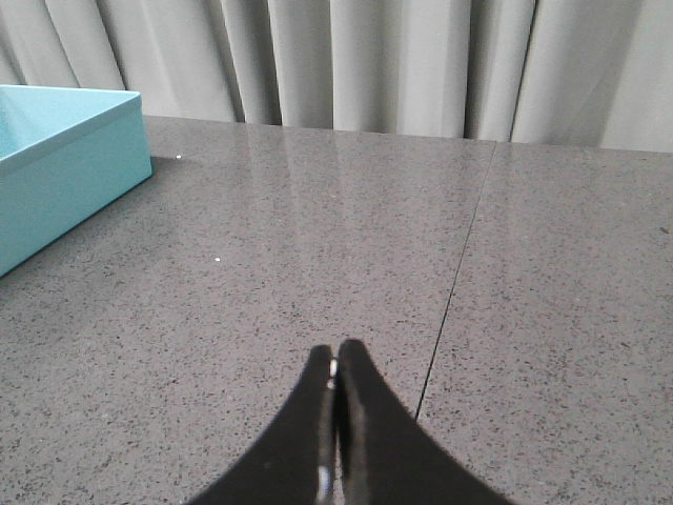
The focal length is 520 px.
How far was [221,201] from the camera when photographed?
22.93 inches

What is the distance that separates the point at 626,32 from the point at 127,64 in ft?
2.338

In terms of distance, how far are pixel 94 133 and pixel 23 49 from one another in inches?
19.70

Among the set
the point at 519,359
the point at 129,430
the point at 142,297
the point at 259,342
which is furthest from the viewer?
the point at 142,297

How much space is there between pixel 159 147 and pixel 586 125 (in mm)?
566

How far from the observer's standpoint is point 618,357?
1.153 feet

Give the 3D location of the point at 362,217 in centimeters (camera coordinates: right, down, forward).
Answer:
(3.0, -2.4, 53.3)

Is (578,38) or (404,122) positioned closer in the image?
(578,38)

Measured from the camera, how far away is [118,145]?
0.582 meters

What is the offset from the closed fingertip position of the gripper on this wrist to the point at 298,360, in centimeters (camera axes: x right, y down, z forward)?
(-2.8, 5.3, 25.1)

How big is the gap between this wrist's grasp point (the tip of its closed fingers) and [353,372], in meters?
0.022

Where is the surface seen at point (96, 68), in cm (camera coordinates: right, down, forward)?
(-38.3, -27.7, 84.4)

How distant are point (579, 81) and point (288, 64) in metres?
0.382

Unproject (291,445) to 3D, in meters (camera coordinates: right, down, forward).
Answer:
(-0.006, 0.029, 0.074)

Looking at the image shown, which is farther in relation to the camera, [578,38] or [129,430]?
[578,38]

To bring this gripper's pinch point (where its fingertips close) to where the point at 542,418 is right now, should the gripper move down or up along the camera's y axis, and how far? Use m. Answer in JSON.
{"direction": "down", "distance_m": 0.075}

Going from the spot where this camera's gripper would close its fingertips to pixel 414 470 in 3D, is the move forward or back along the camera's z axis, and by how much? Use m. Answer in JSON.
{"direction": "back", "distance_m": 0.050}

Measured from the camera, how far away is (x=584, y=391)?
1.081 ft

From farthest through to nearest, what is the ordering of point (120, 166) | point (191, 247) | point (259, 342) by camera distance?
point (120, 166)
point (191, 247)
point (259, 342)

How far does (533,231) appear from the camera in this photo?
488mm

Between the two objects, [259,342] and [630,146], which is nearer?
[259,342]

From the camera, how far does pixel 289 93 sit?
763 mm

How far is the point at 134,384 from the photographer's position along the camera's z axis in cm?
35.8

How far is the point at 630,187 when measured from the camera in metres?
0.548

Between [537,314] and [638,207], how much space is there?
0.679ft

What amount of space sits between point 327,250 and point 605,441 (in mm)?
267

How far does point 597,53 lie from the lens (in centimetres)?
60.8
